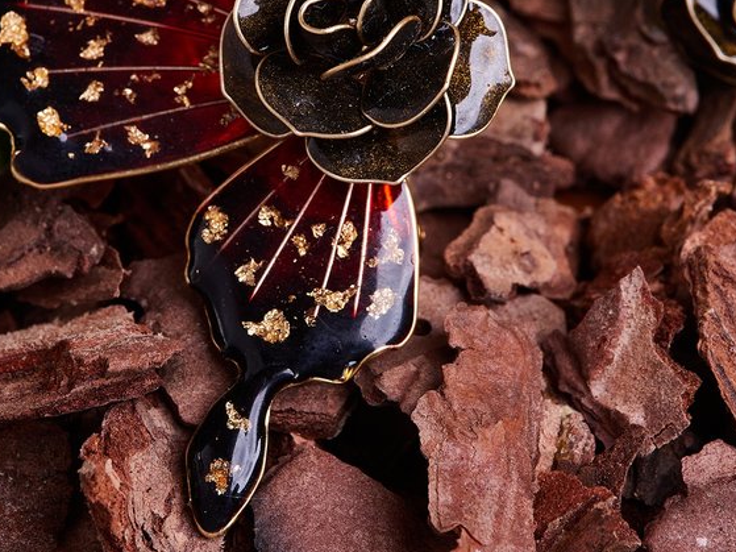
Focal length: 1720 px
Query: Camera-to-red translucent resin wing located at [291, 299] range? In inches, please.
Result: 5.5 inches
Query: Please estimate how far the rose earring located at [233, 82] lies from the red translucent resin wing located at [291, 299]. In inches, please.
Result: 0.7 inches
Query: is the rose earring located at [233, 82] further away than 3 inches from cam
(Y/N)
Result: Y
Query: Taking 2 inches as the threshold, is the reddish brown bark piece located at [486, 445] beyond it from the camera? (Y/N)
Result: Y
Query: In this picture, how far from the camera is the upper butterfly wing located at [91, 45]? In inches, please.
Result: 5.6 inches
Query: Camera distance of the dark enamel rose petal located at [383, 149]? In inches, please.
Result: 5.4 inches
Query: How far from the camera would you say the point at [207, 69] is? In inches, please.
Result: 5.7 inches
